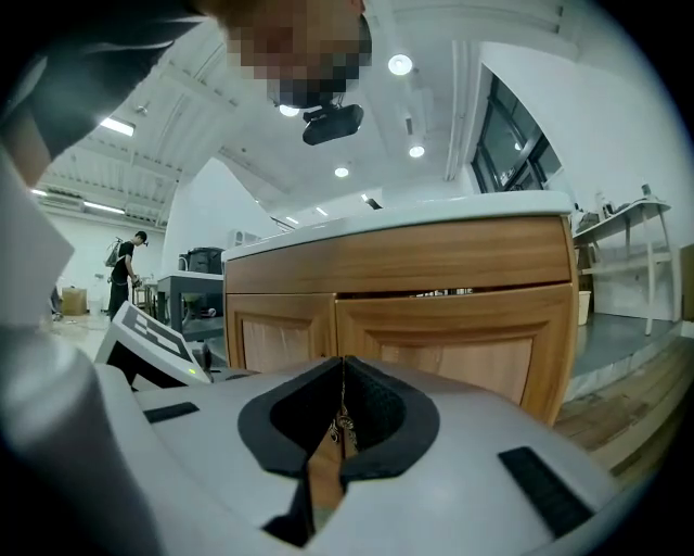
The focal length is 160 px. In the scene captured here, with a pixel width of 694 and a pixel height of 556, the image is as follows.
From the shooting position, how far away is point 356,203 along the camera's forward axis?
7.057 metres

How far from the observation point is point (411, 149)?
14.532 ft

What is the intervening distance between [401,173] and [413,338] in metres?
7.378

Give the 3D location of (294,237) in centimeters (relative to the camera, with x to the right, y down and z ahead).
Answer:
(-7.7, -5.3, 23.1)

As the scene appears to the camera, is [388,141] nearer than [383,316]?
No

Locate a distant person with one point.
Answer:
(128, 262)

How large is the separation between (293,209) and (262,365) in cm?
917.8

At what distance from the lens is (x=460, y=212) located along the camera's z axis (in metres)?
0.143

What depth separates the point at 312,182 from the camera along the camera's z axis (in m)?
6.677

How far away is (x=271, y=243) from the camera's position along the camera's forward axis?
25.1 cm

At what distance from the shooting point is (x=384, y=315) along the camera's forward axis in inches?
6.67

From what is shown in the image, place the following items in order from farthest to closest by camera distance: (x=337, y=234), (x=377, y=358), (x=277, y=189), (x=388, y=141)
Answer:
(x=277, y=189) → (x=388, y=141) → (x=337, y=234) → (x=377, y=358)

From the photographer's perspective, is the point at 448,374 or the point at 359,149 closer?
the point at 448,374

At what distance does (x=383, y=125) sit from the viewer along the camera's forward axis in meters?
3.880

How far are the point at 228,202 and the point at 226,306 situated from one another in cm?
419.1

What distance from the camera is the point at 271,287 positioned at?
0.244 m

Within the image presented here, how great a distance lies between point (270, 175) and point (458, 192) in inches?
303.35

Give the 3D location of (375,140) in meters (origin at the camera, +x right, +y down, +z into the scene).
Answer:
(0.968, -4.400, 4.490)
